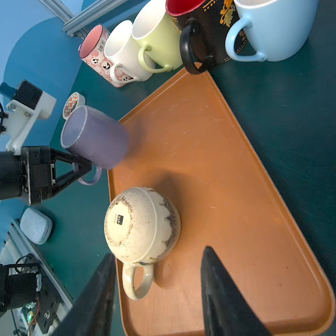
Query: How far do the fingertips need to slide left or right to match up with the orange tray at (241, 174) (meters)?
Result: 0.128m to the right
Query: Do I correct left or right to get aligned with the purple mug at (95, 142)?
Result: Left
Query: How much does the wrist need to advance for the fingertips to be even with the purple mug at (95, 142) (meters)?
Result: 0.212m
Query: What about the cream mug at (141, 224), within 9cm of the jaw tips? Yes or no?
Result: No
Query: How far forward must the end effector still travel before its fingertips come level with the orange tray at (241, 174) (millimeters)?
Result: 153mm
